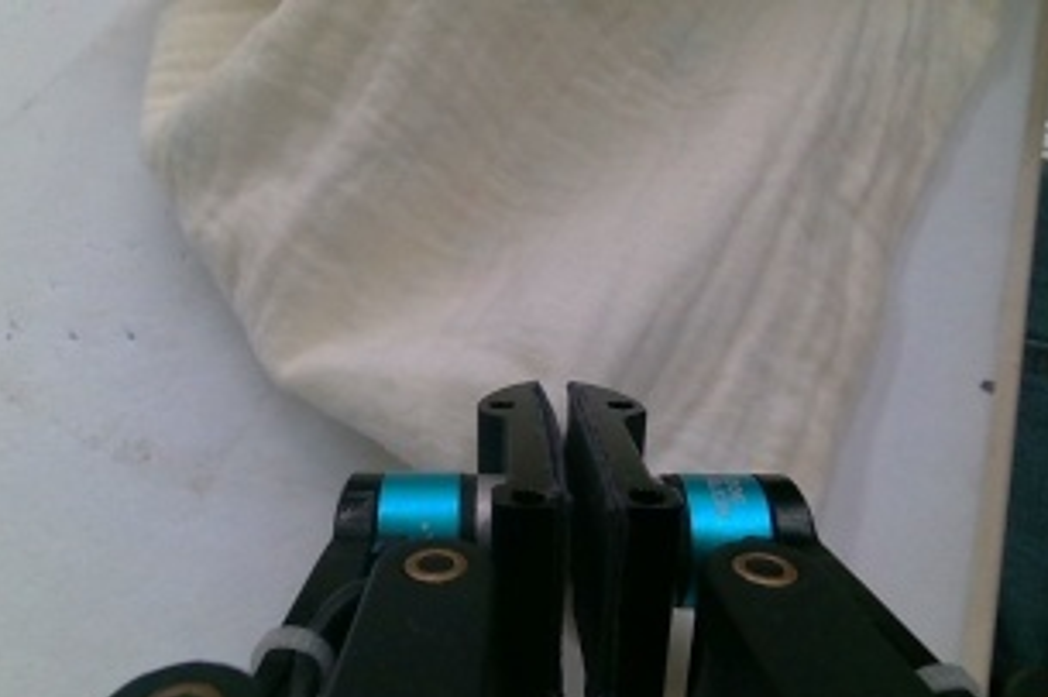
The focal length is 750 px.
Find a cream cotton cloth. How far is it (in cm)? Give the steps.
Pixel: (578, 190)
Edge pixels: (197, 250), (895, 250)
Size in pixels = 895 - 197 = 698 px
Real size: about 16.1 cm
Depth = focal length * real size / size in pixels = 750 * 16.1 / 698 = 17.3 cm
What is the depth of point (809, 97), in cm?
18.9
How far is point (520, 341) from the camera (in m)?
0.156
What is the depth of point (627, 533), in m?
0.076
